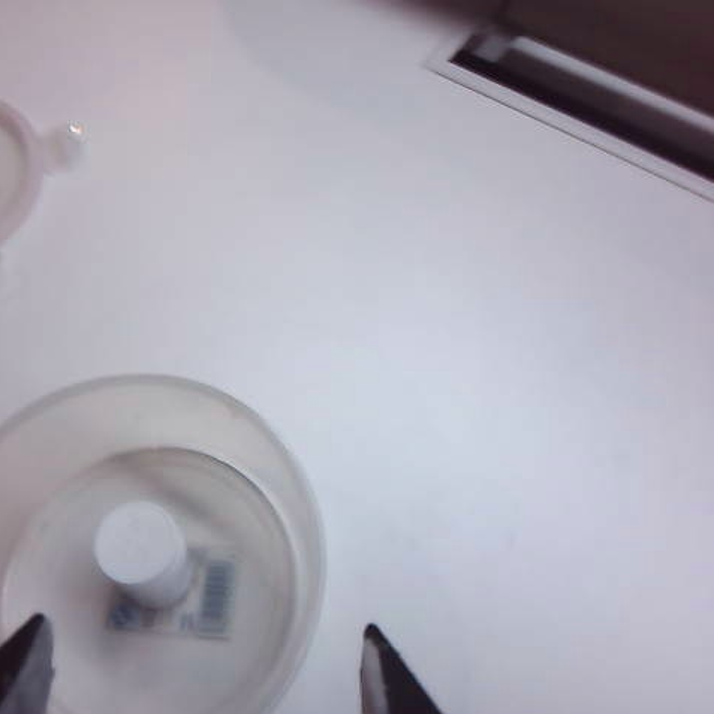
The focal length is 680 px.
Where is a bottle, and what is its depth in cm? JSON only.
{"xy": [145, 547], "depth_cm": 26.7}
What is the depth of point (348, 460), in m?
0.352
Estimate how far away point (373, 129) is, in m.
0.457
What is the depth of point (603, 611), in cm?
31.6
